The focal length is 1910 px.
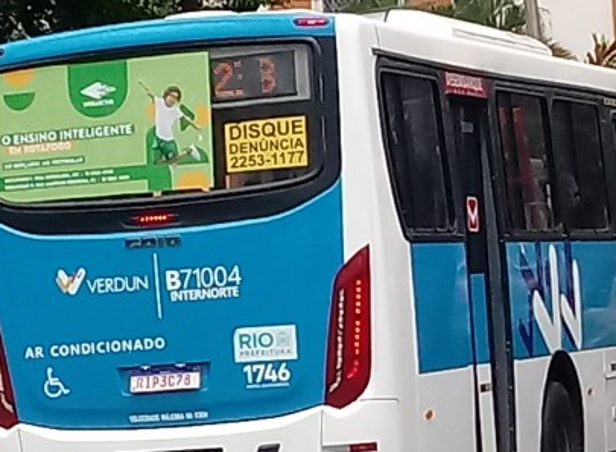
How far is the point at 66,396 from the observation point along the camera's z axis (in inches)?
432

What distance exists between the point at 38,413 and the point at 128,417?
56cm

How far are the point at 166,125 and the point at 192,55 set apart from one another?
0.43m

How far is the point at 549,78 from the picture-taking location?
549 inches

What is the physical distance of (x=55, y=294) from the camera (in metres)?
11.1

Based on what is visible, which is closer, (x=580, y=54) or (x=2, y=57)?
(x=2, y=57)

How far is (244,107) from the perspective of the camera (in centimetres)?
1085

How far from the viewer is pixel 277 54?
1090 centimetres

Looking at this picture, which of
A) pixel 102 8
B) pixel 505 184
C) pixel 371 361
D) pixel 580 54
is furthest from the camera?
pixel 580 54

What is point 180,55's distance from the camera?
11.0 m

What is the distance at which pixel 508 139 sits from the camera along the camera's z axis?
13046 millimetres

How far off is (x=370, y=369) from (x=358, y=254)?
25.0 inches

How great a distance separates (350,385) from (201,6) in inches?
462

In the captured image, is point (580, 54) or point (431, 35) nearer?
point (431, 35)

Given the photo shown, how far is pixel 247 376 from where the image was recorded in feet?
35.1

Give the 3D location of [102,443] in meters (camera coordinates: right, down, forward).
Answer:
(-1.16, 1.23, 10.85)

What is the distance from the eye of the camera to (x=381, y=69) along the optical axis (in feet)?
36.3

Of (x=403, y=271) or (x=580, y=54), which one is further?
(x=580, y=54)

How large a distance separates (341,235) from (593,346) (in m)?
4.28

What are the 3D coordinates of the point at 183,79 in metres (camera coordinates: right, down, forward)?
(-0.71, -0.84, 10.96)

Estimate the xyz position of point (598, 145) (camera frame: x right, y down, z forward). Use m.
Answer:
(2.24, -0.62, 14.75)

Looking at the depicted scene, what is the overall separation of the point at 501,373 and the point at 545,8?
3062 cm

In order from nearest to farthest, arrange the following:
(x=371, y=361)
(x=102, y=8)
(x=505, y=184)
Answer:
(x=371, y=361), (x=505, y=184), (x=102, y=8)
